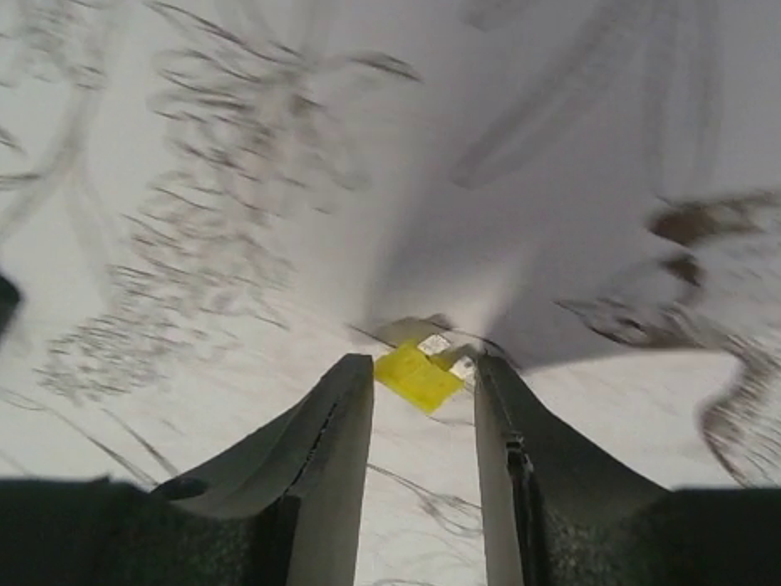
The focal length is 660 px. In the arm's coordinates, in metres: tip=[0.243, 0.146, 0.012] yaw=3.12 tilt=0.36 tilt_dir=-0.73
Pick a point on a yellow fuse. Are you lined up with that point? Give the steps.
Yellow fuse: at (404, 370)
Where the gripper would land: (411, 359)
Offset right in the image ≈ -0.001 m
Offset up in the image ≈ -0.003 m
Image right, in the arm's axes = (cos(yaw), sin(yaw)) = (cos(3.12), sin(3.12)) = (-1.000, 0.022)
Image up, in the arm's axes = (-sin(yaw), cos(yaw)) = (-0.022, -1.000)
Move = offset right × image right + offset up × image up = -0.001 × (-1.000, 0.022) + (-0.003) × (-0.022, -1.000) = (0.001, 0.003) m
Target = tip + move = (0.243, 0.146) + (0.001, 0.003) = (0.244, 0.149) m
Distance to move = √(0.001² + 0.003²) = 0.003 m
Lined up (within 0.02 m)? 0.003 < 0.02, so yes
